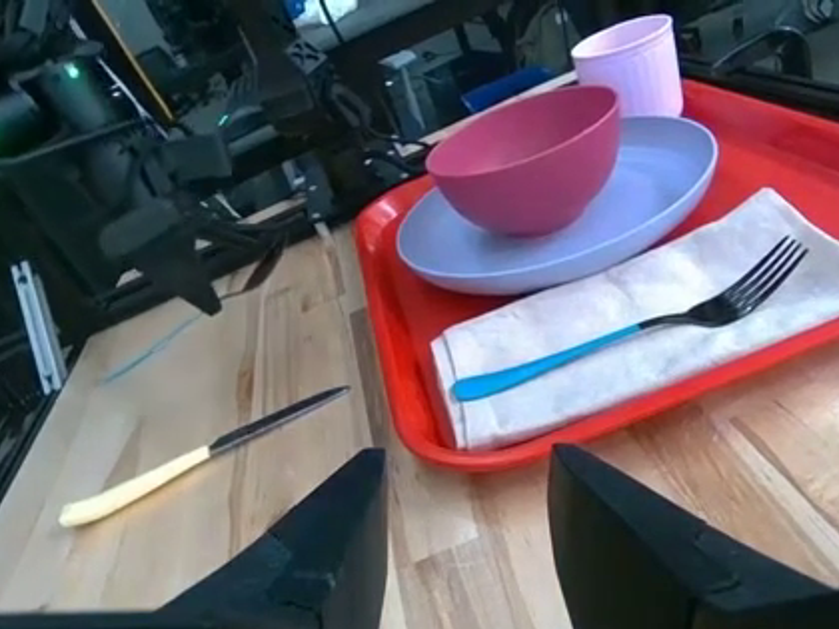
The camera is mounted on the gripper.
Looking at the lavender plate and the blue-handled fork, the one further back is the lavender plate.
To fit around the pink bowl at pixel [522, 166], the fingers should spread 5.0 inches.
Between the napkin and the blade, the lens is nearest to the napkin.
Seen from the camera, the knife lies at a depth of 17.3 inches.
